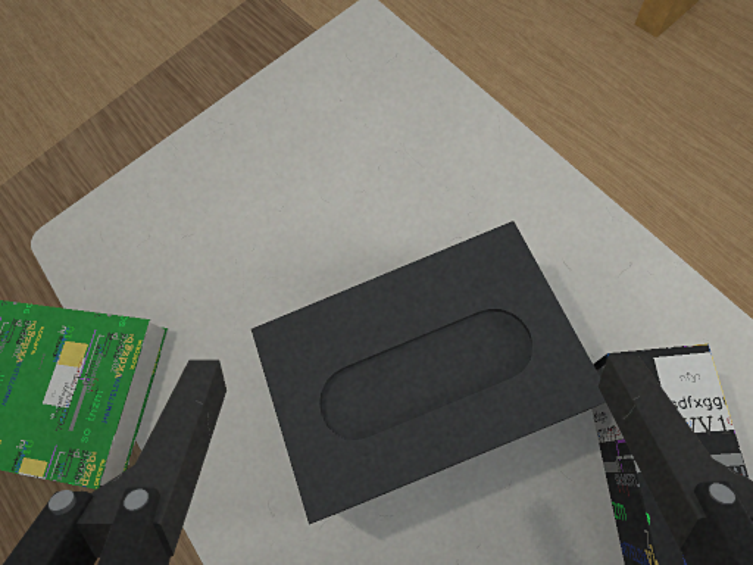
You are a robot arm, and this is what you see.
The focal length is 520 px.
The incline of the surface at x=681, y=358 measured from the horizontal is 0°.
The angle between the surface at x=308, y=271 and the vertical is 90°.
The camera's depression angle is 69°.
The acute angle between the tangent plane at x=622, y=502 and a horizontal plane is 90°.
